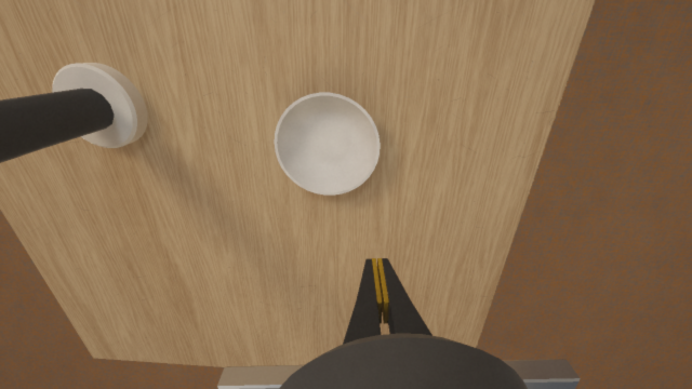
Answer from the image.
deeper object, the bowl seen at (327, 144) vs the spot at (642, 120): spot at (642, 120)
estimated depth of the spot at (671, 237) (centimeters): 134.7
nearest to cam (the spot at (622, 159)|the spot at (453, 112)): spot at (453, 112)
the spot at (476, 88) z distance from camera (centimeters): 29.5
